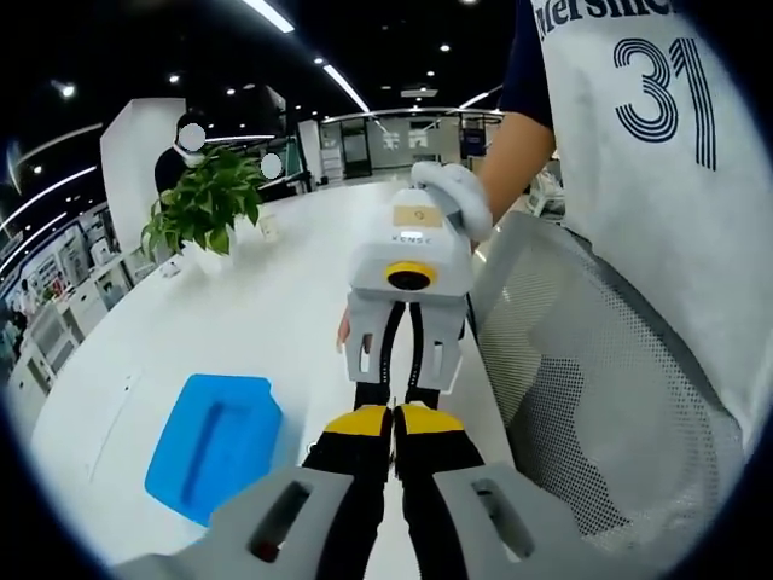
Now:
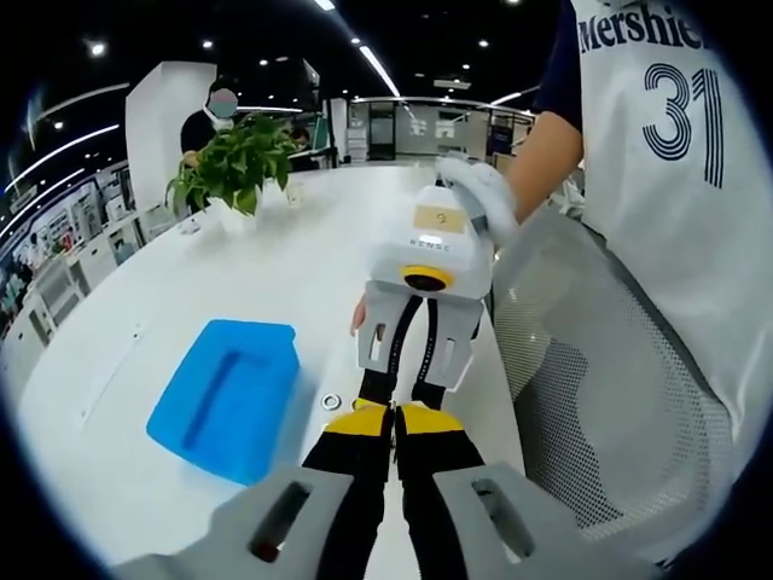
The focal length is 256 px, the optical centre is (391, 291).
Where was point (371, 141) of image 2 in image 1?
[346, 160]
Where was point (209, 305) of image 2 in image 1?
[193, 353]
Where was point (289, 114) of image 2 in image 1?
[261, 141]
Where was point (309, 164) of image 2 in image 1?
[285, 191]
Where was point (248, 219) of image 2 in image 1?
[223, 258]
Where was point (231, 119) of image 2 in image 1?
[202, 153]
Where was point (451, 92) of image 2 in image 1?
[419, 101]
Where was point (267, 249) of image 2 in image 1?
[244, 289]
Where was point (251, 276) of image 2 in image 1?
[230, 319]
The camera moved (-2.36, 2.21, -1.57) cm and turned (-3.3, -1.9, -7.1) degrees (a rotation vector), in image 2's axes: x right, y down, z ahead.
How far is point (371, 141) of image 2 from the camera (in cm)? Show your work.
In image 1: (346, 160)
Lens distortion: too large to triangulate
Estimated depth ≈ 561.7 cm
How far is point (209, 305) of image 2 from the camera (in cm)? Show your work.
In image 1: (193, 353)
Lens distortion: too large to triangulate
Estimated depth ≈ 36.1 cm
